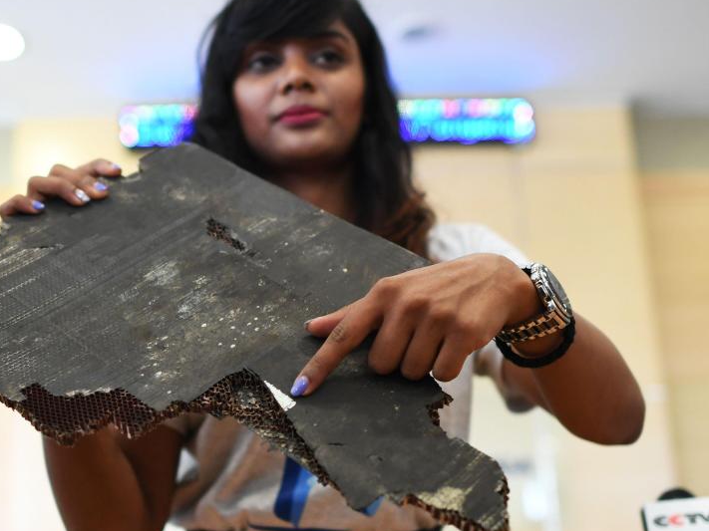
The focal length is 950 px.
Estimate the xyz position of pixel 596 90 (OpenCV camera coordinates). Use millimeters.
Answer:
(935, -678, 3703)

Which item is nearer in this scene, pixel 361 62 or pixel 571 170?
pixel 361 62

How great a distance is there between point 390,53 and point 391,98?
2.09 metres

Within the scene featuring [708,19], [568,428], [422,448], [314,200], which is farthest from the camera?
[708,19]

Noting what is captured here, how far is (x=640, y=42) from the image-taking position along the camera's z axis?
11.1 ft

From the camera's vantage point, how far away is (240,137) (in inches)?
50.0

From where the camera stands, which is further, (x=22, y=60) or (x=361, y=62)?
(x=22, y=60)

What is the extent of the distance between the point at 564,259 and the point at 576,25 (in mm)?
844

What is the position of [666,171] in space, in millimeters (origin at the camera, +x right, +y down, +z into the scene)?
(1261, -379, 3882)

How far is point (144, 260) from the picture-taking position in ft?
2.66

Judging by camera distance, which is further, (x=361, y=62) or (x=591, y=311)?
(x=591, y=311)

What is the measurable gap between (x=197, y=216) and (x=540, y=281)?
317 mm

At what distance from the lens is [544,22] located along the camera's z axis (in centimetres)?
325

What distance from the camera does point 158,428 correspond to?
3.57ft

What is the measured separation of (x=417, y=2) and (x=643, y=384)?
1.54 m

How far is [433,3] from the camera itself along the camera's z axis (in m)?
3.13

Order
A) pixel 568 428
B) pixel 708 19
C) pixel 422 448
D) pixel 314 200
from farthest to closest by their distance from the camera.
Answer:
pixel 708 19
pixel 314 200
pixel 568 428
pixel 422 448

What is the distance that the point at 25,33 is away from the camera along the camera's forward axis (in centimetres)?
311

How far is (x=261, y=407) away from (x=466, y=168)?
3.05m

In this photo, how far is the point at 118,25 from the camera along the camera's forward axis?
10.3 ft

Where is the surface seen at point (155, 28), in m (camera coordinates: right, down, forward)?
(-0.67, -0.80, 3.17)

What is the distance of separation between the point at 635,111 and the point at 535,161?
519 millimetres

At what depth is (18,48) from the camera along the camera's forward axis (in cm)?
318
